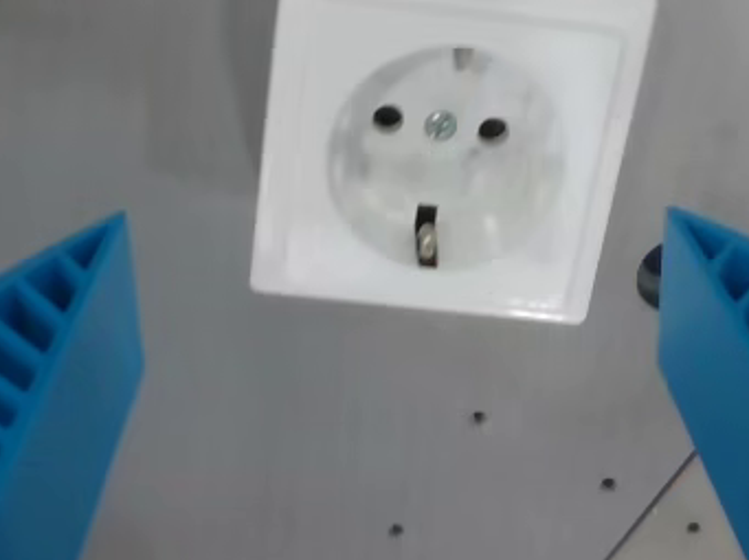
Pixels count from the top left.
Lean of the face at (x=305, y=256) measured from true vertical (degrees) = 83
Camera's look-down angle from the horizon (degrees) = 63
